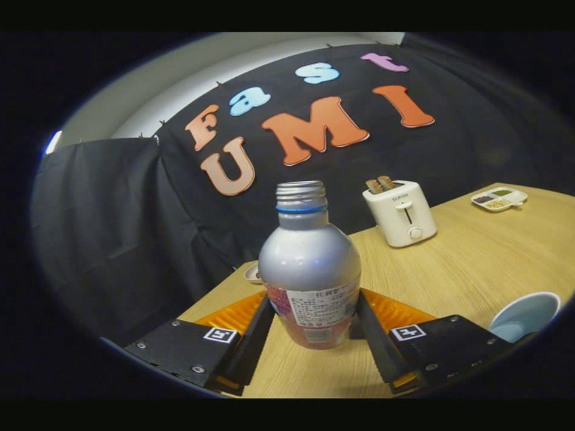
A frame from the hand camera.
Input: Is point [400, 170] farther from the camera than the white toaster at pixel [401, 212], or is it the other way around?
Output: Point [400, 170].
Input: Is point [162, 151] farther from the camera than point [409, 208], or is it the other way around?
Output: Point [162, 151].
Input: Is point [178, 170] farther from the camera than the silver bottle at pixel [308, 263], or is it the other way around?
Output: Point [178, 170].
